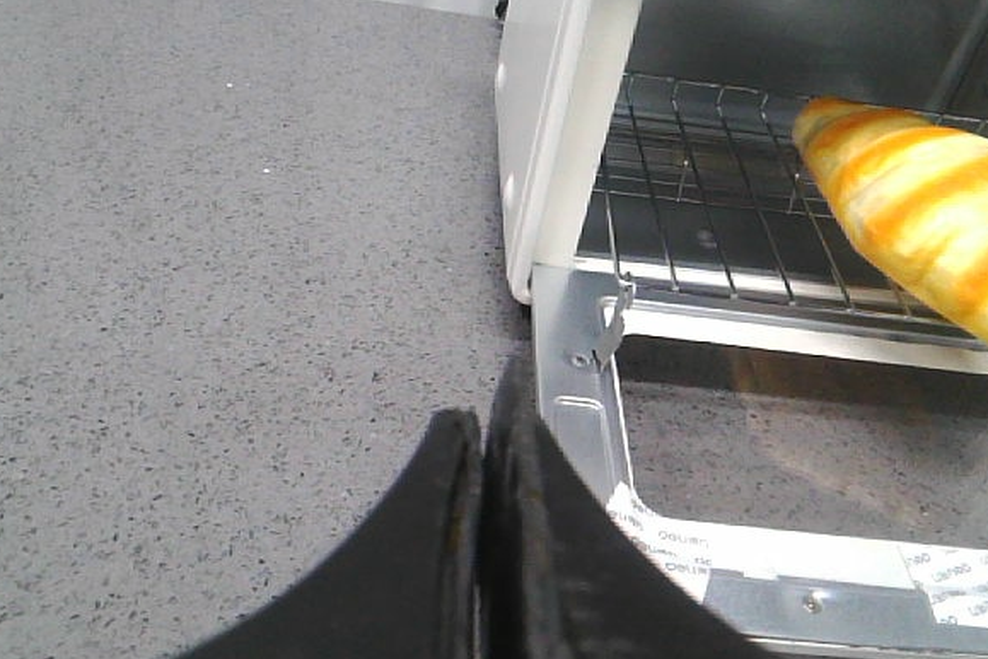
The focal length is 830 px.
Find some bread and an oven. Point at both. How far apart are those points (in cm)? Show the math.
Bread: pixel (935, 202), depth ≈ 31.3 cm
Oven: pixel (720, 384), depth ≈ 37.8 cm
Gap across the image ≈ 9.8 cm
Depth gap = 37.8 - 31.3 = 6.5 cm
Total distance = sqrt(gap across the image^2 + depth gap^2) = sqrt(9.8^2 + 6.5^2) = 11.8 cm
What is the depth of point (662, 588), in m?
0.075
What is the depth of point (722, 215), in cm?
43.2
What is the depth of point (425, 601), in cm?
6.9
